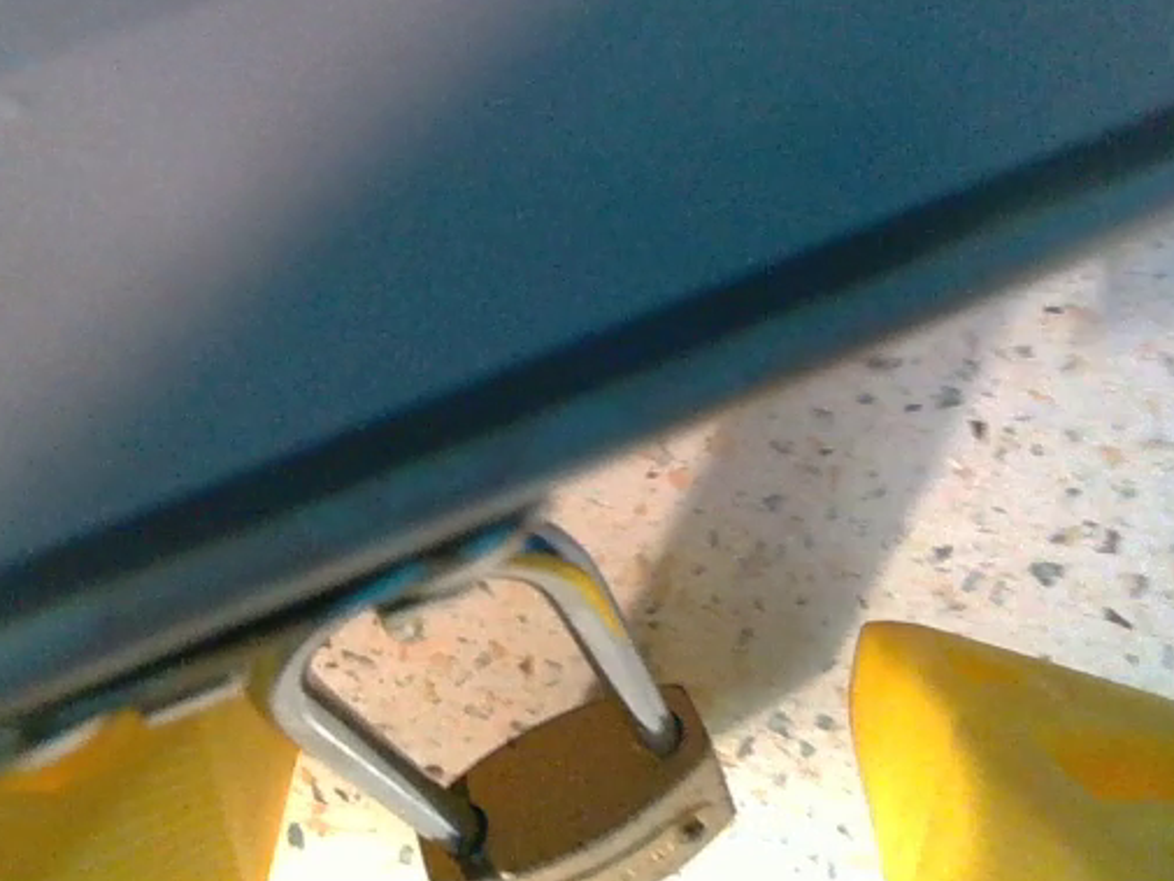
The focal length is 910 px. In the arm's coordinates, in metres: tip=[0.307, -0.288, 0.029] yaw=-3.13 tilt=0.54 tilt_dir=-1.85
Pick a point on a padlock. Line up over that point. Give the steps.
Padlock: at (600, 798)
Going straight down, the gripper lands at: (551, 626)
Error right in the picture ~ 0.001 m
Error up in the picture ~ -0.011 m
Picture right, in the arm's axes = (cos(yaw), sin(yaw)) = (cos(-3.13), sin(-3.13)) = (-1.000, -0.012)
Picture up, in the arm's axes = (-sin(yaw), cos(yaw)) = (0.012, -1.000)
Move = error right * picture right + error up * picture up = 0.001 * (-1.000, -0.012) + (-0.011) * (0.012, -1.000) = (-0.001, 0.011) m
Target = tip + move = (0.307, -0.288) + (-0.001, 0.011) = (0.306, -0.277) m
Distance to move = sqrt((-0.001)**2 + 0.011**2) = 0.011 m
Lined up before the move (within 0.02 m)? 0.011 < 0.02, so yes
